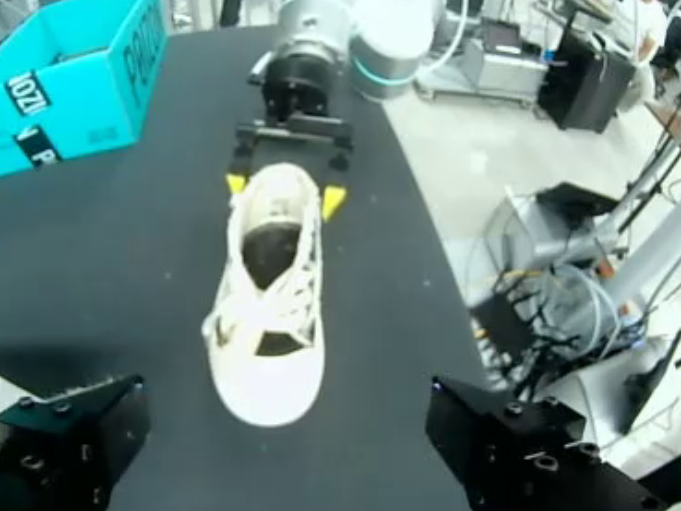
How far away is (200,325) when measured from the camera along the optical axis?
35.3cm

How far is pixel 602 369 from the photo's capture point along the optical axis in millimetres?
858

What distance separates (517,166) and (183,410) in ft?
6.099

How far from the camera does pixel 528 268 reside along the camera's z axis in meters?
1.060

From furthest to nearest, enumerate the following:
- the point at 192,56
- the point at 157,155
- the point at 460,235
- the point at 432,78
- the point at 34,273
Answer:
the point at 432,78
the point at 460,235
the point at 192,56
the point at 157,155
the point at 34,273

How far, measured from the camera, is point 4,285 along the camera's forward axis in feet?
1.097

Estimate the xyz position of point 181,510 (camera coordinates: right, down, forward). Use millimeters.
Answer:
(-123, 214, 254)

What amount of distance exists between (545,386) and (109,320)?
3.662 ft

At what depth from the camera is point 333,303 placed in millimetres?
386

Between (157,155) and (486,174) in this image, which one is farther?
(486,174)

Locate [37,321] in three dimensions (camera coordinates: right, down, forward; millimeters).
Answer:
(-319, 74, 320)

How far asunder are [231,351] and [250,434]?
0.274 ft

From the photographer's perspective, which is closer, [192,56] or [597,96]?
[192,56]

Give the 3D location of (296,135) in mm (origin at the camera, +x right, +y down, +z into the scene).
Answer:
(-47, -133, 416)

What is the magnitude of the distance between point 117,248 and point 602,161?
2.521m

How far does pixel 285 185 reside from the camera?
0.391 metres

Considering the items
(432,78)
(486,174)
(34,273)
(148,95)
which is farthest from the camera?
(432,78)

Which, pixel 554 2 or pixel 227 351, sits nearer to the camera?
pixel 227 351

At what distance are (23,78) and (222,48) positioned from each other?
1.389 feet

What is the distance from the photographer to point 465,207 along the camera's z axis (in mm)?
1539

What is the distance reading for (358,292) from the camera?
39.8 centimetres

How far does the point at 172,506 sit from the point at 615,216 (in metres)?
1.370

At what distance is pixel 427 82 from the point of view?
75.63 inches
